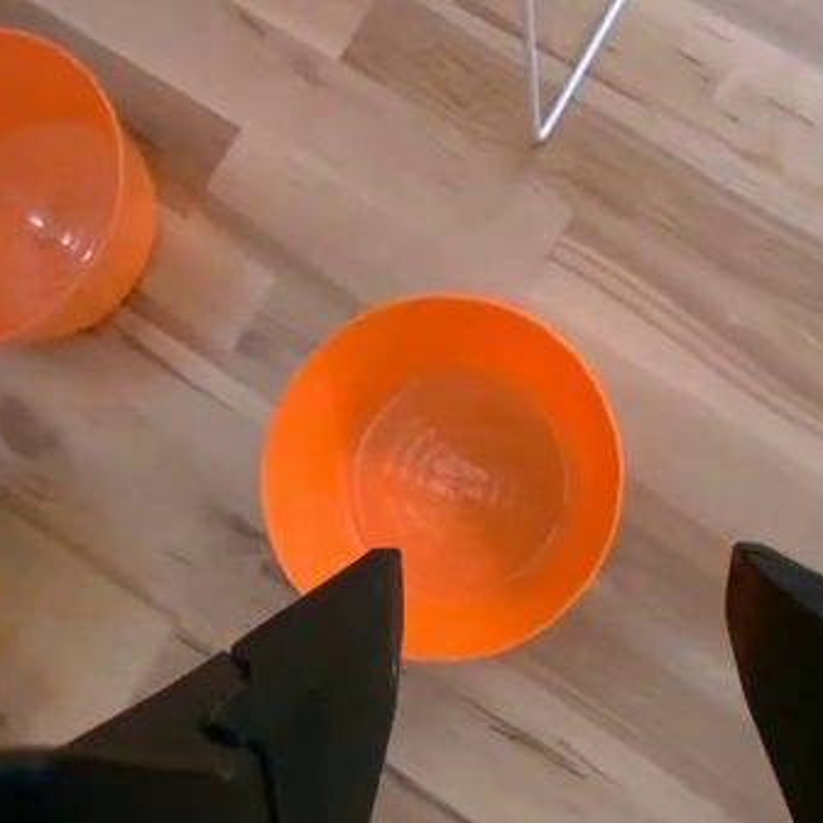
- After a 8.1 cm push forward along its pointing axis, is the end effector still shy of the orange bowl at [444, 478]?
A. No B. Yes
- B
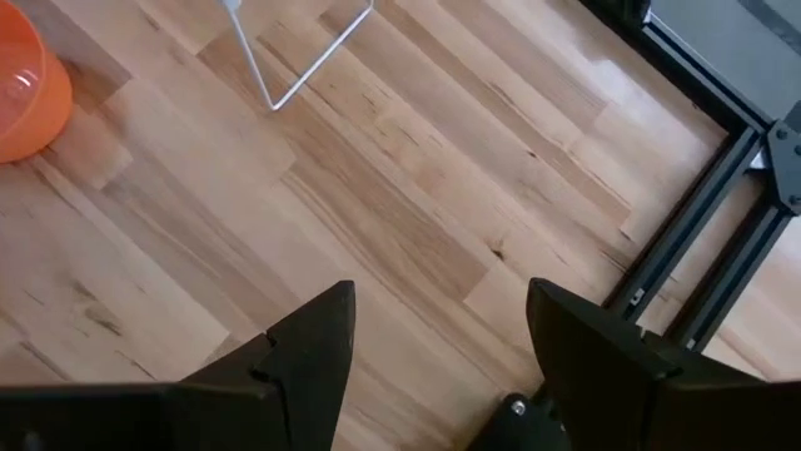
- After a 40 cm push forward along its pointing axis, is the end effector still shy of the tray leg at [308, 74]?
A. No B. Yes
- A
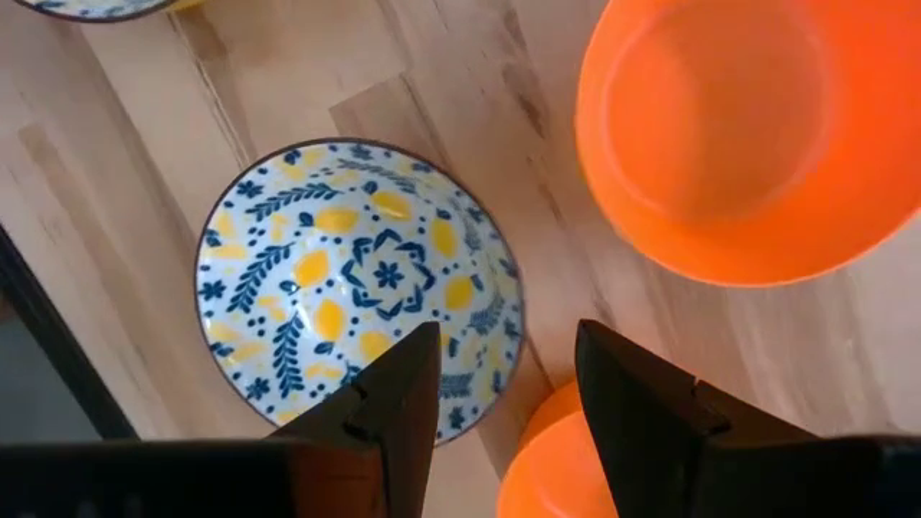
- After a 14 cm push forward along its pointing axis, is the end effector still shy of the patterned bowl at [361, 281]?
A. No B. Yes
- A
